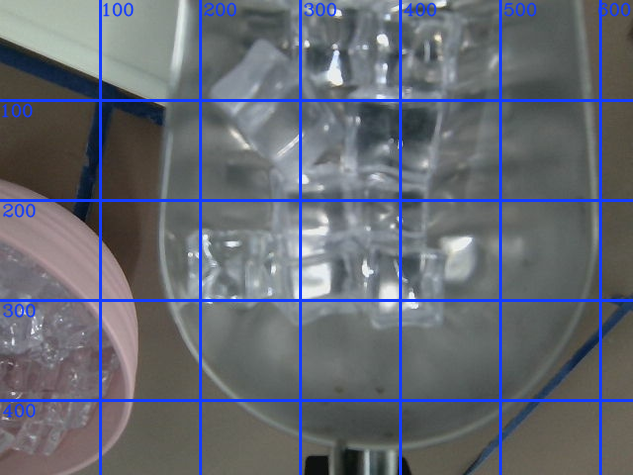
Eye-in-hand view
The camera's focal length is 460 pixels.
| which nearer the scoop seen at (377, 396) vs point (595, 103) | The scoop seen at (377, 396) |
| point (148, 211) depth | 29.8 cm |
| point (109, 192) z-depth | 29.0 cm |
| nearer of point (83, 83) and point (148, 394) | Point (83, 83) |
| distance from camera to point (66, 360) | 29.0 cm |
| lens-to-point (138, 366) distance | 36.6 cm |
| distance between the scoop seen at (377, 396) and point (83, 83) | 22.9 cm |
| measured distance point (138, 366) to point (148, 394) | 3.2 cm |
